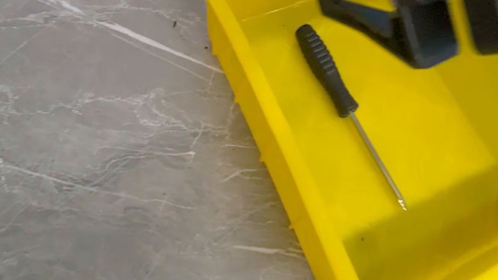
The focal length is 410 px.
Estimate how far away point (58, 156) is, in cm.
27.4
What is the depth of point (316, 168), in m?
0.284
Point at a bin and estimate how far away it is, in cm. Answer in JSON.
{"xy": [462, 143], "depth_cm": 30.2}
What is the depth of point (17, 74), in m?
0.298
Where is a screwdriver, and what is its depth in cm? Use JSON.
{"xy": [328, 72], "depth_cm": 30.0}
